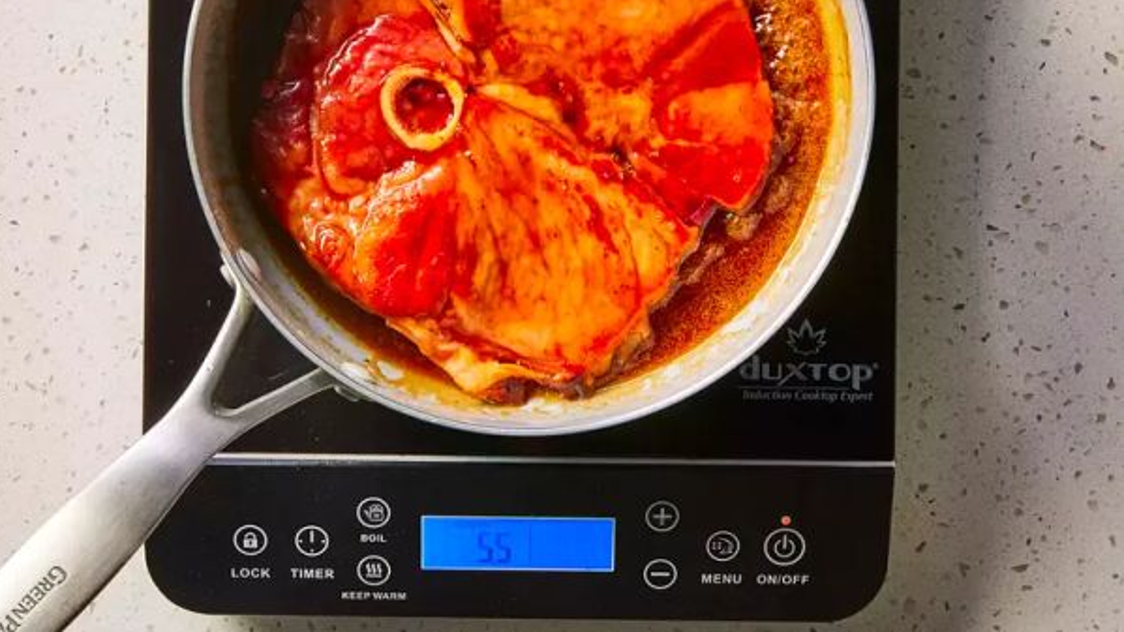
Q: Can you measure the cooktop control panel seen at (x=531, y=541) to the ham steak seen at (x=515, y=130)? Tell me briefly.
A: About 16.4 cm.
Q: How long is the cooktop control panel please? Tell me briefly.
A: I'd put the cooktop control panel at 28.4 cm.
